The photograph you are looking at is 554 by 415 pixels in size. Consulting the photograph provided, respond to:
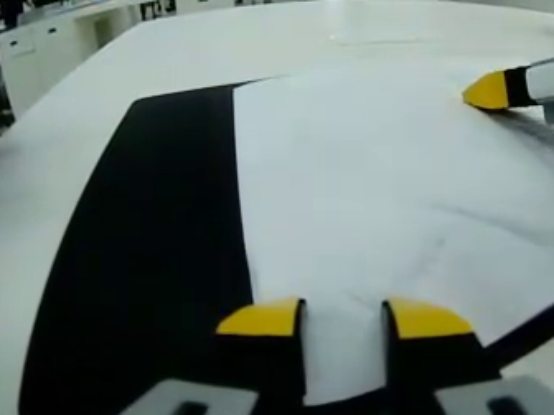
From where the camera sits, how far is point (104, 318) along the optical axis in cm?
13.5

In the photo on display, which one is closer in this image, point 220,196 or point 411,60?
point 220,196

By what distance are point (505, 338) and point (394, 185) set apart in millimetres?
100

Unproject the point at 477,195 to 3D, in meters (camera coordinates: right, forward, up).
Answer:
(0.102, 0.158, 0.003)

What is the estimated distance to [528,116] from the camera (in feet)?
0.694

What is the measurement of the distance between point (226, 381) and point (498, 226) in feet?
0.441

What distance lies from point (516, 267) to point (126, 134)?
288 millimetres

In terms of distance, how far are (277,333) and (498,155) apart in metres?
0.172

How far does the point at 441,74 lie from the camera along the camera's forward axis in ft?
0.962

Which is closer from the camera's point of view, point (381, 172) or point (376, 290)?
point (376, 290)

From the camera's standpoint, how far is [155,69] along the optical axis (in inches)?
16.53

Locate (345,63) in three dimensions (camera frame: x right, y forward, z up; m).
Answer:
(0.076, 0.369, 0.165)

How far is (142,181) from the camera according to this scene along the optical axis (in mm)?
214

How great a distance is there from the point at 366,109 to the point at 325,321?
183mm

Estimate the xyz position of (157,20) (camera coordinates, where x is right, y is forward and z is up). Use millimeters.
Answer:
(-366, 847, 506)

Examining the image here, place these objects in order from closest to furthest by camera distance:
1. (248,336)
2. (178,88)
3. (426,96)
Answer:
(248,336) < (426,96) < (178,88)

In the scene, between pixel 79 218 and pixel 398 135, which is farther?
pixel 398 135

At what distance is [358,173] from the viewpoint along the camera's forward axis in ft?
0.627

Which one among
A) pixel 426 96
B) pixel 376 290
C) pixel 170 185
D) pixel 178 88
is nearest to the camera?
pixel 376 290

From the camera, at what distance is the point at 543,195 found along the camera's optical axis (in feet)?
0.481

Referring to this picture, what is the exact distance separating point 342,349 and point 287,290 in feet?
0.112

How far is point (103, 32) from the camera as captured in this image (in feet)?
7.827

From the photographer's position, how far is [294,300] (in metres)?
0.125
